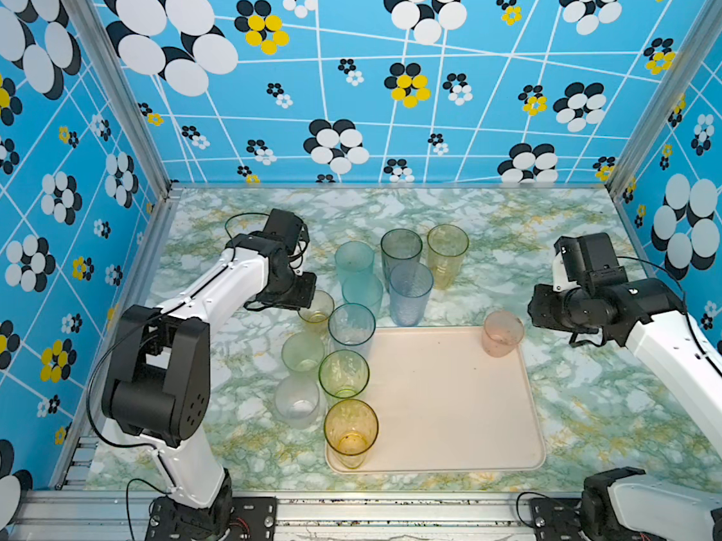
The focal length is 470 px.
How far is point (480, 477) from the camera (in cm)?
79.8
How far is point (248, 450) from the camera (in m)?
0.827
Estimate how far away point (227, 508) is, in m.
0.685
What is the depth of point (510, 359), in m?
0.921
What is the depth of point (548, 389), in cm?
89.3
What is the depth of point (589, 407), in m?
0.873
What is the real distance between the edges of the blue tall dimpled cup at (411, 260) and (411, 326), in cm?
14.0
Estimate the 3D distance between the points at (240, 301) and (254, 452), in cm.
36.3
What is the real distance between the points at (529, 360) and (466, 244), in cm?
26.0
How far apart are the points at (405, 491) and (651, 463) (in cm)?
42.6
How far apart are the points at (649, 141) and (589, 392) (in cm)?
62.0
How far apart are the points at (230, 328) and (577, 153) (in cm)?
93.1
